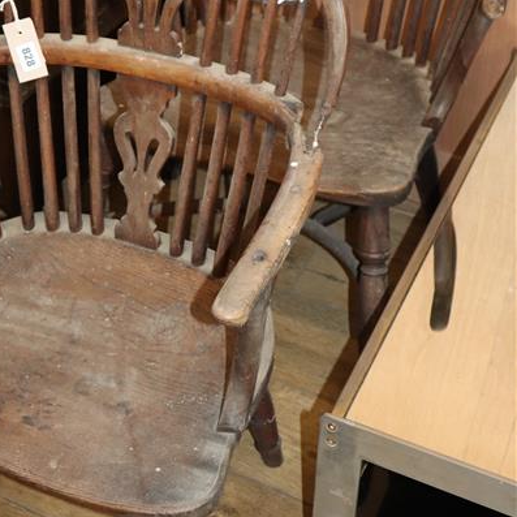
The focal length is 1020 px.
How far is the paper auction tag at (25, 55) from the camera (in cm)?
135.4
